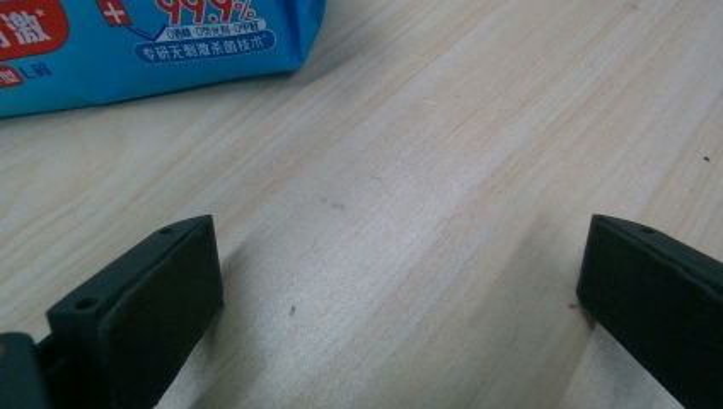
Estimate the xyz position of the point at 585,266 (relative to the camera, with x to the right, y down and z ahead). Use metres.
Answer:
(0.051, 0.014, 0.083)

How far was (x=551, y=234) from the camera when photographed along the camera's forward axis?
10.6cm

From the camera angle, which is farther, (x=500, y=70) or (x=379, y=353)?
(x=500, y=70)

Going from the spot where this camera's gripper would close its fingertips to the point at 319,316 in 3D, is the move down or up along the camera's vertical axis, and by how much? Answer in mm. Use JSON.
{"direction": "down", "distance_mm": 27}

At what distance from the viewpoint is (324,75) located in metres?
0.133

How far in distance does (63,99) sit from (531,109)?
0.506 ft

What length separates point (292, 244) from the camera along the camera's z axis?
104 millimetres

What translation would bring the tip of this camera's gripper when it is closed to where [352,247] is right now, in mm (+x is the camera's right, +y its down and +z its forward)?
(-13, 10, -8)

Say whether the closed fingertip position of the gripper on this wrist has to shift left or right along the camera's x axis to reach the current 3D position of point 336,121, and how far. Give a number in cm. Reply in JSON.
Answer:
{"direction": "left", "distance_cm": 1.8}

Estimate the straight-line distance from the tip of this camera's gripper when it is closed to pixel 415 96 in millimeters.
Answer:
44

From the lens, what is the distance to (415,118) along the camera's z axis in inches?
4.89

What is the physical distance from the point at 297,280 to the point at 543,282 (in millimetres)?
66

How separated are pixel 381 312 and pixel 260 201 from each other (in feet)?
0.156

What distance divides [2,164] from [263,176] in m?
0.083

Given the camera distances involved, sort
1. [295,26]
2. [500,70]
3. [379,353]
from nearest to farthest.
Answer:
1. [379,353]
2. [295,26]
3. [500,70]

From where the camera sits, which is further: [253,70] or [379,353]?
[253,70]

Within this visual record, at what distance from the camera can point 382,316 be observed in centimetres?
9.5

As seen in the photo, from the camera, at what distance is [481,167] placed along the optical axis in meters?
0.116

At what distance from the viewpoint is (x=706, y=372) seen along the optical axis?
0.194ft

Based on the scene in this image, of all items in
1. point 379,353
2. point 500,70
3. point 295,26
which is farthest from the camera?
point 500,70

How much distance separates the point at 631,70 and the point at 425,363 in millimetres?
129

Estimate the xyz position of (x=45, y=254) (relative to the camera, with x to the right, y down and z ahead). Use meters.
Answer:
(-0.088, 0.014, 0.102)

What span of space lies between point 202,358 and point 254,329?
14mm

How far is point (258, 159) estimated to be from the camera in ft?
0.382

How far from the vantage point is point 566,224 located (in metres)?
0.107

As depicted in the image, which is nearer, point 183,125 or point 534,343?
point 534,343

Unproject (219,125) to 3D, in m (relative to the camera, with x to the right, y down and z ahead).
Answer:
(-0.047, -0.026, 0.122)
